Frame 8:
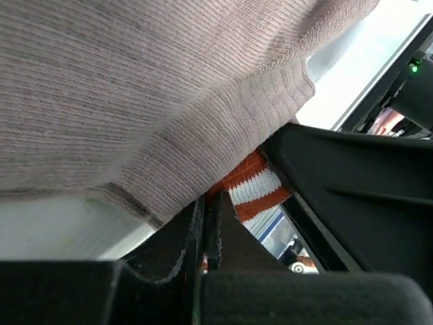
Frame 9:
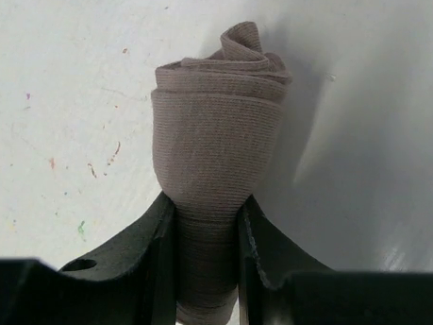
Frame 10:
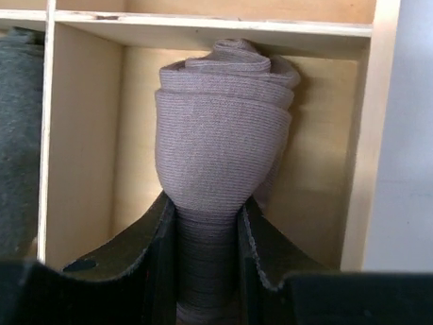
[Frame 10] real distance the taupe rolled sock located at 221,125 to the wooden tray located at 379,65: 1.9 inches
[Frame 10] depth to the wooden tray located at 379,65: 3.7 inches
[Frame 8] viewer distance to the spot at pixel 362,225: 5.3 inches
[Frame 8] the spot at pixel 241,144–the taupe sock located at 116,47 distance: 2.8 inches
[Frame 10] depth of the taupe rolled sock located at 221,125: 4.5 inches
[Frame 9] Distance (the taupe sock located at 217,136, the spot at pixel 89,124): 4.0 inches
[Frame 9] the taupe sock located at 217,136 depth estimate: 4.5 inches
